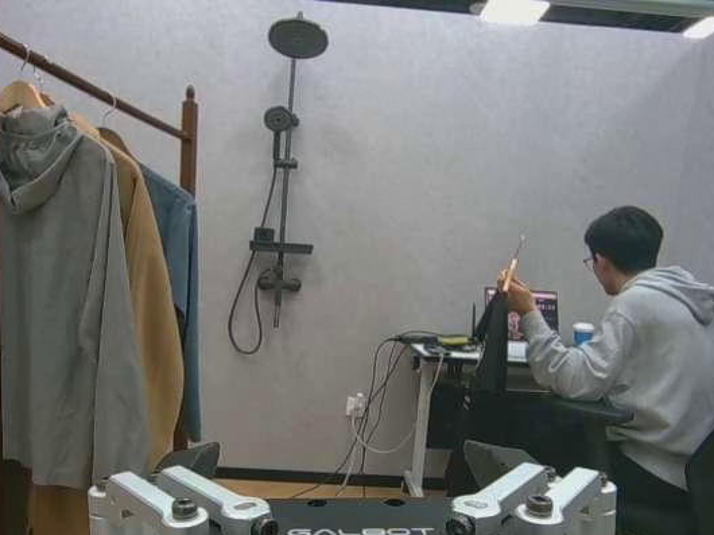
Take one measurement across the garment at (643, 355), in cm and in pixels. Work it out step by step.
Real size ≈ 39.3 cm
Edge pixels: (607, 399), (703, 284)
Apparent size = sqrt((703 - 607)^2 + (399 - 284)^2) = 150 px
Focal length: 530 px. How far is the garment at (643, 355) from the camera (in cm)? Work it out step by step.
Depth = focal length * real size / apparent size = 530 * 39.3 / 150 = 138.9 cm
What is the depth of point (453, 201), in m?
2.378
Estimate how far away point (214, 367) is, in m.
2.436
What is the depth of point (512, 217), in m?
2.396
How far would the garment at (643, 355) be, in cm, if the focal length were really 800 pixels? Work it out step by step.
Depth = focal length * real size / apparent size = 800 * 39.3 / 150 = 209.6 cm
